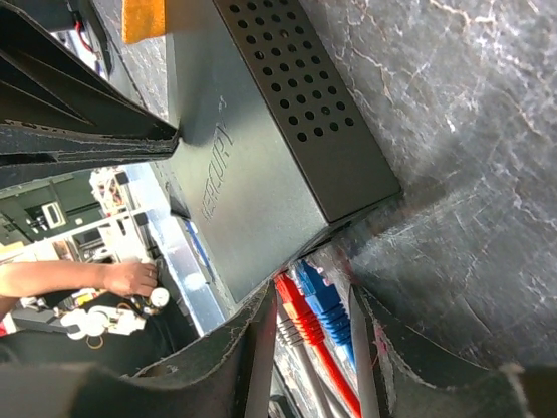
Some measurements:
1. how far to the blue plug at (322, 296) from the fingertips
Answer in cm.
approx. 0.3cm
